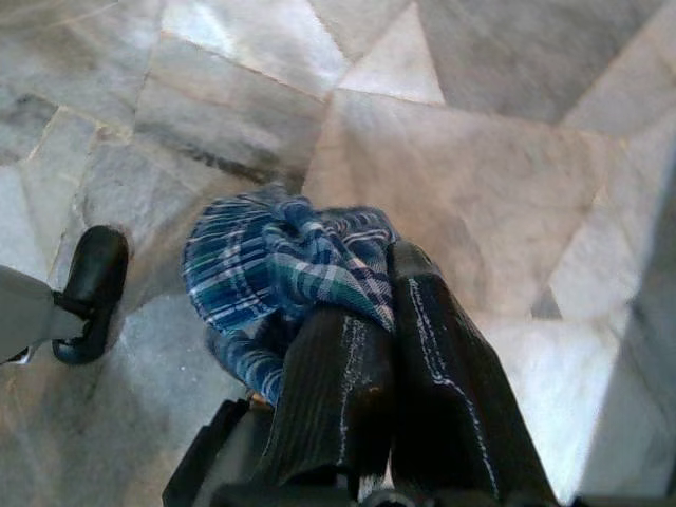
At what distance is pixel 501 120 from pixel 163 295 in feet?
1.945

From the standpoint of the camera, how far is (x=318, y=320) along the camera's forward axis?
0.068 meters

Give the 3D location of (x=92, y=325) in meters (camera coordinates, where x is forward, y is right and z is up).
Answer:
(0.578, -0.334, -0.104)

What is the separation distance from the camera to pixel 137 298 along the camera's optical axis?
617 millimetres

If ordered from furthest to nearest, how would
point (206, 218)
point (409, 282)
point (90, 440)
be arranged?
1. point (90, 440)
2. point (206, 218)
3. point (409, 282)

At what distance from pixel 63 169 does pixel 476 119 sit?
2.062 feet

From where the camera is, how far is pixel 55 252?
0.604m

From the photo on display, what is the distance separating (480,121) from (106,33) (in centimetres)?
58.3

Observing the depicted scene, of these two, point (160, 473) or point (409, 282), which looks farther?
point (160, 473)

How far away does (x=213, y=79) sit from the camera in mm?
639

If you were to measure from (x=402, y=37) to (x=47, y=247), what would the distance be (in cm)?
62.0

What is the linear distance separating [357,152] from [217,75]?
24.0 centimetres

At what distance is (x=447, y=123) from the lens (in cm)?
68.3

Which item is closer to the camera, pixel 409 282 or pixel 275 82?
pixel 409 282

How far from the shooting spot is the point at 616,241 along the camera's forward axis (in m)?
0.717

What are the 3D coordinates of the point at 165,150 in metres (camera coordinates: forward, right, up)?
(0.626, -0.254, 0.145)

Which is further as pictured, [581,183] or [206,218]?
[581,183]

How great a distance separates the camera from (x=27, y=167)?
0.603 metres

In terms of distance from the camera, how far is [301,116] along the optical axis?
2.144ft

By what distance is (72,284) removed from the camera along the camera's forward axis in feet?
1.878

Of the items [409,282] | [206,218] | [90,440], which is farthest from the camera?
[90,440]

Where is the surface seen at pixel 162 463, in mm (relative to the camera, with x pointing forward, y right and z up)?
(615, -254, -309)

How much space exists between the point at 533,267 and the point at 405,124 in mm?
313
